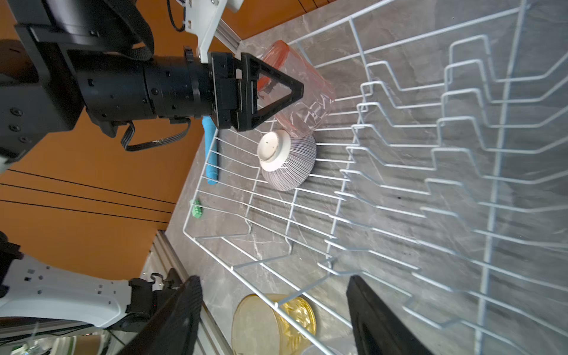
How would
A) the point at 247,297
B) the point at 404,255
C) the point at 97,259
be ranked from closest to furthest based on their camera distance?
1. the point at 404,255
2. the point at 247,297
3. the point at 97,259

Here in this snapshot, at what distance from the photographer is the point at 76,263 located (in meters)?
0.603

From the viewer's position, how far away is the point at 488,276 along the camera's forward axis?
188 millimetres

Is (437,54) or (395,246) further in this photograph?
(437,54)

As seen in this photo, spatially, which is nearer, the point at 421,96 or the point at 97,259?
the point at 421,96

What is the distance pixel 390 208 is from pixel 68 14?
33.1cm

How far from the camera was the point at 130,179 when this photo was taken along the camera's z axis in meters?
0.646

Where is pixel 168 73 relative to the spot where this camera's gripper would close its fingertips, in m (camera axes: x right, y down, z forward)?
(-0.100, -0.137, 0.092)

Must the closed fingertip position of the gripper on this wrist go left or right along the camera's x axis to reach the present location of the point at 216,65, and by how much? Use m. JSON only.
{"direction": "left", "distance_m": 0.054}

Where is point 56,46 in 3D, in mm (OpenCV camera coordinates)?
(-166, -88, 149)

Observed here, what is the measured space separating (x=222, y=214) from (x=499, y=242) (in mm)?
472

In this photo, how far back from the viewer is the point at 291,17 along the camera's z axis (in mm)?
577

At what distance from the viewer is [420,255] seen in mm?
225

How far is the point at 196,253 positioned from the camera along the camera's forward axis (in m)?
0.528

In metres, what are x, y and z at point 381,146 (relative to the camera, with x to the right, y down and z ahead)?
(0.150, -0.034, 0.288)

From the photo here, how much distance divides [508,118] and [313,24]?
0.417 m

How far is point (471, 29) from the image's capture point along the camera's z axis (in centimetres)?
25.6

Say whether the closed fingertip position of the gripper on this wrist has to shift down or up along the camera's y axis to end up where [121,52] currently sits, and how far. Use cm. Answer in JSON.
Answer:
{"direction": "up", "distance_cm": 14.1}

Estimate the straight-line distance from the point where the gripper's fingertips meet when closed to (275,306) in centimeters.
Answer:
13.2

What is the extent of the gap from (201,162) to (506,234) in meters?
0.672

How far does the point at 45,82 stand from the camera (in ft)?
0.465

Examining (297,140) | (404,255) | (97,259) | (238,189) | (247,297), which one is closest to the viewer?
(404,255)

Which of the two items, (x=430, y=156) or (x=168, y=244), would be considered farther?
(x=168, y=244)

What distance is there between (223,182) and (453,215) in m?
0.467

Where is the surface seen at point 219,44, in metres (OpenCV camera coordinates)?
(-0.218, -0.444, 0.743)

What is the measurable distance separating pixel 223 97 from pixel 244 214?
0.992 ft

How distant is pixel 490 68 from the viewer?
231mm
